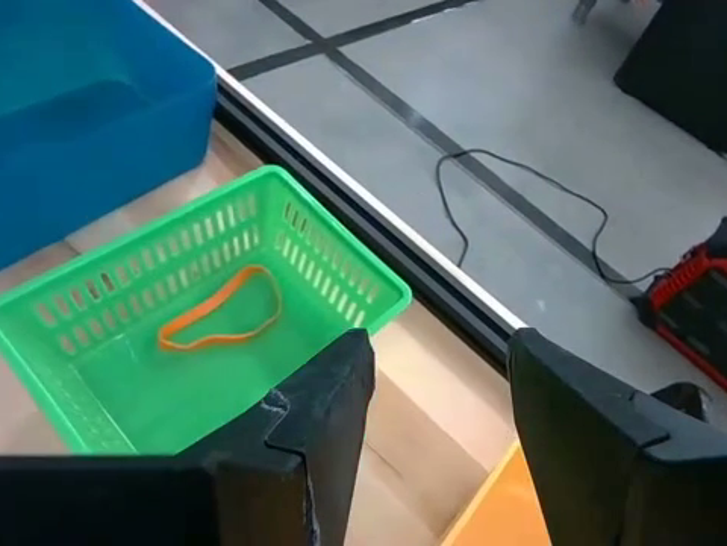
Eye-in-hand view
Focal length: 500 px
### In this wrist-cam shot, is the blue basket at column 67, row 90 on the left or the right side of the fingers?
From what I can see, left.

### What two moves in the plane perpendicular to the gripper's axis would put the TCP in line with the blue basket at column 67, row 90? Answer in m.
To line the gripper up with the blue basket at column 67, row 90 in its own frame, it should move 0.245 m to the left and 0.052 m up.

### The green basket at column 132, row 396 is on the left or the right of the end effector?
From what I can see, left.

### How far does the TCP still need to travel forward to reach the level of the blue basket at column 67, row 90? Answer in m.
0.269 m from the fingertips.

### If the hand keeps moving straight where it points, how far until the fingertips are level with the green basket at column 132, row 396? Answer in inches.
About 4.2 in along the axis.

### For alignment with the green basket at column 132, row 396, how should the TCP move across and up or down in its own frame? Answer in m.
It's 0.143 m to the left and 0.088 m down in the gripper's frame.

